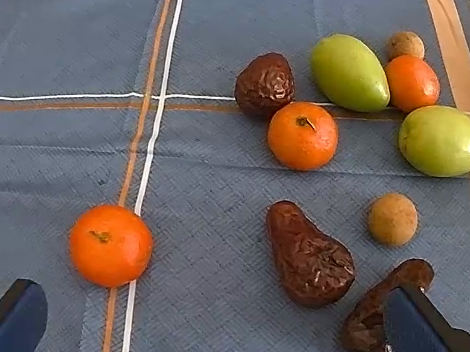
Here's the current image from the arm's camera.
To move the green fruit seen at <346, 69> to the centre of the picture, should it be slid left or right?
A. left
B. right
A
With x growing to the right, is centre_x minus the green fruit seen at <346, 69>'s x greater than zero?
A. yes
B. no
B
